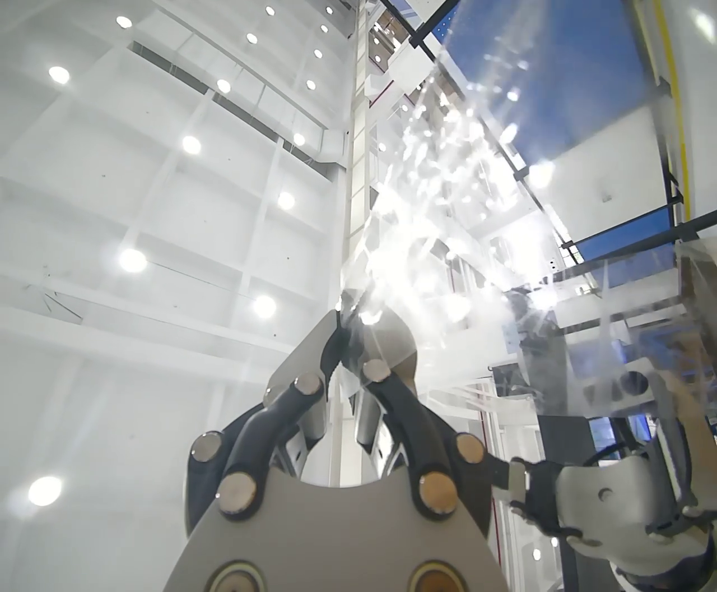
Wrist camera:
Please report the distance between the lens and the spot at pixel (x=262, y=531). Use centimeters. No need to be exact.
7 centimeters or so.
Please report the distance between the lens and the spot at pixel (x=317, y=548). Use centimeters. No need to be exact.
7 centimeters or so.
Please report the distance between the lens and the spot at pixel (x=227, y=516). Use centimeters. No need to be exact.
7 centimeters or so.
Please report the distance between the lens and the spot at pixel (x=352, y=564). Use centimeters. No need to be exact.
7 centimeters or so.
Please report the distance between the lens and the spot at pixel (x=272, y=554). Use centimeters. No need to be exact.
7 centimeters or so.
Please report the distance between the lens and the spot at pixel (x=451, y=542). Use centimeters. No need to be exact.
8 centimeters or so.
